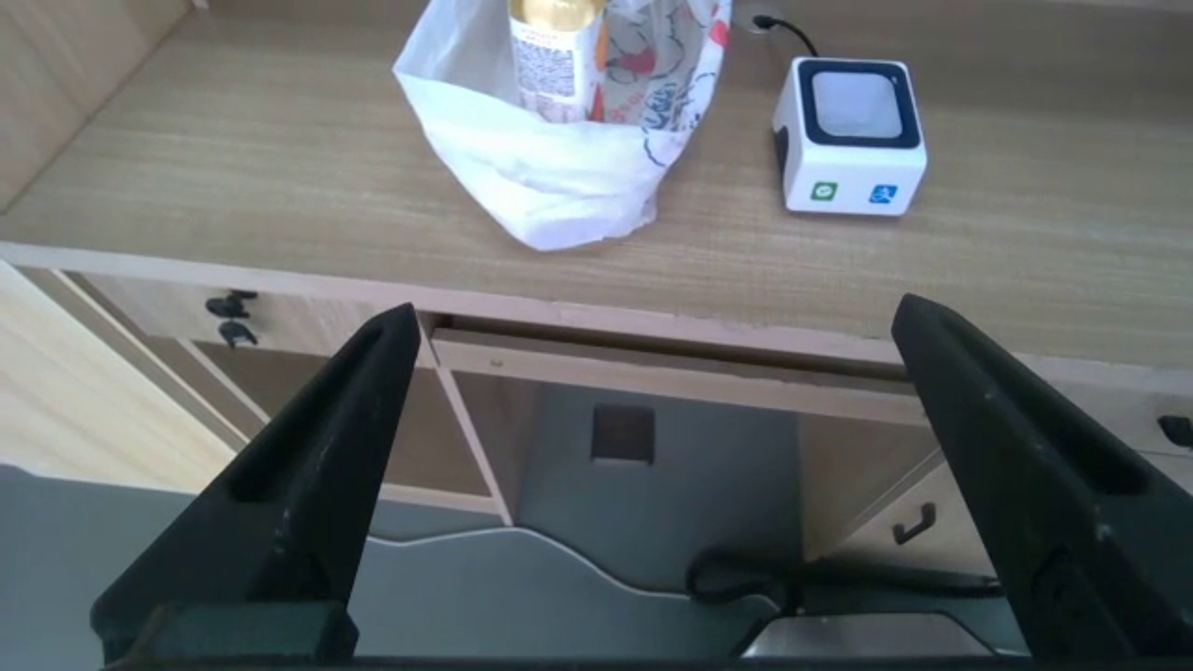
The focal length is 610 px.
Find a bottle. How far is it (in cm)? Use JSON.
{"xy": [556, 27], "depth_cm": 38.9}
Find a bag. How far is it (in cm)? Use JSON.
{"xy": [562, 178], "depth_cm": 41.4}
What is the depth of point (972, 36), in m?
0.62
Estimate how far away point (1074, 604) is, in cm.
8.0
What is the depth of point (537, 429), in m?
1.12
